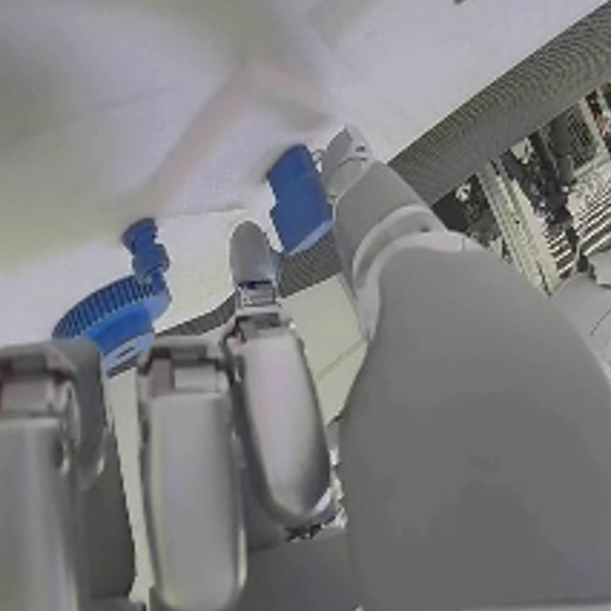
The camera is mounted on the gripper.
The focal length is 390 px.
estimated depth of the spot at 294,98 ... 12 cm
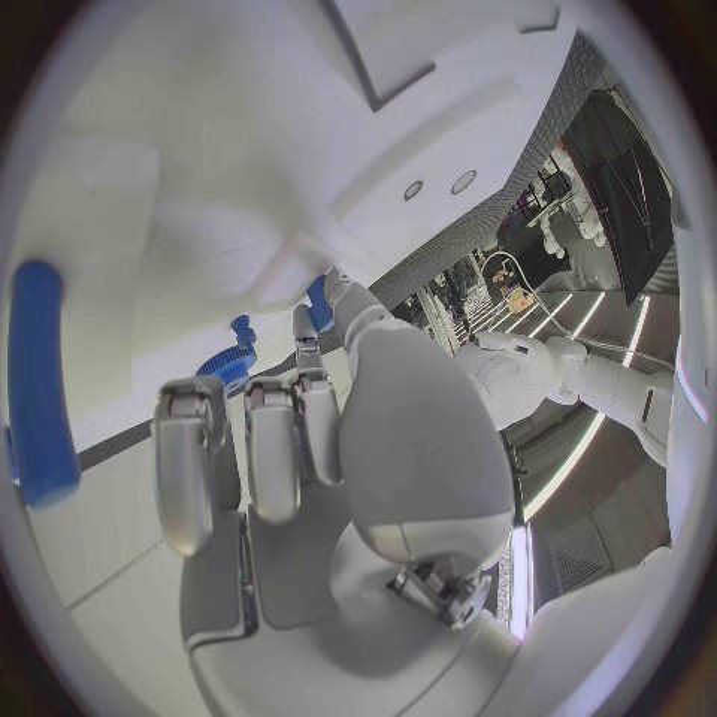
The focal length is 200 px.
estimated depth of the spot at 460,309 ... 67 cm
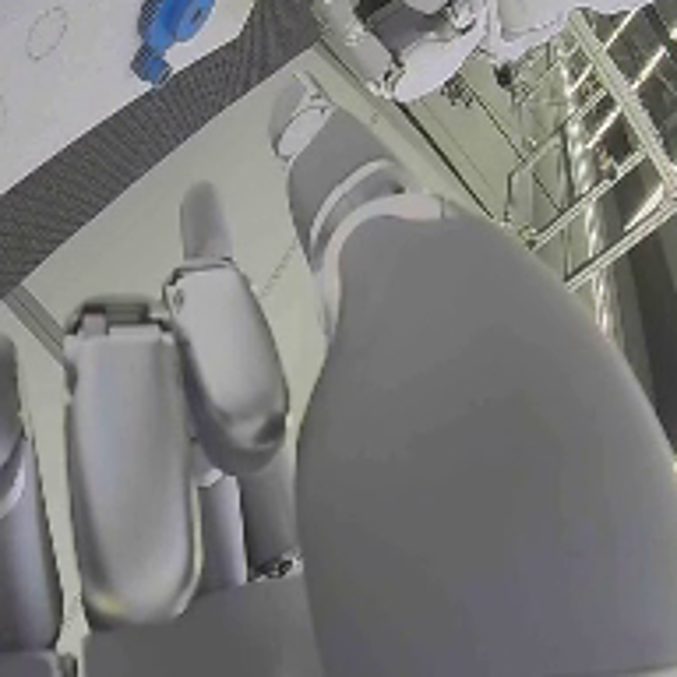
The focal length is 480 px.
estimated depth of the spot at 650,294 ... 272 cm
